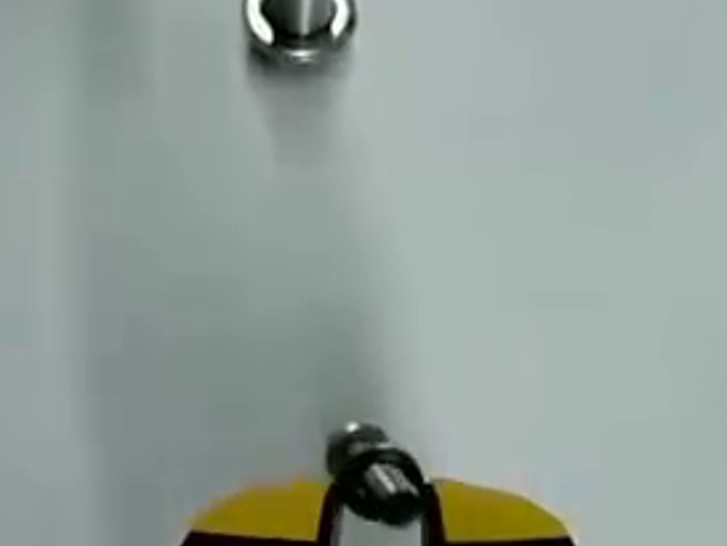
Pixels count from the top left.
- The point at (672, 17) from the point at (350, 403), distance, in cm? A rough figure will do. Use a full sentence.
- The direct distance between the point at (672, 17) and the point at (350, 403) works out to 21 cm.
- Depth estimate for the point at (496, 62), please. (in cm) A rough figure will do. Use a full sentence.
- The point at (496, 62) appears at a camera distance of 19 cm.
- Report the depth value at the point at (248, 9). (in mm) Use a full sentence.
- The camera sees the point at (248, 9) at a depth of 161 mm.
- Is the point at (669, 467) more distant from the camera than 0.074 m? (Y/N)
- Y.
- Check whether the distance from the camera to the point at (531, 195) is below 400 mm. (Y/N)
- Y.
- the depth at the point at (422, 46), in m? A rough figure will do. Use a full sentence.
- The z-distance from the camera to the point at (422, 46) is 0.18 m.
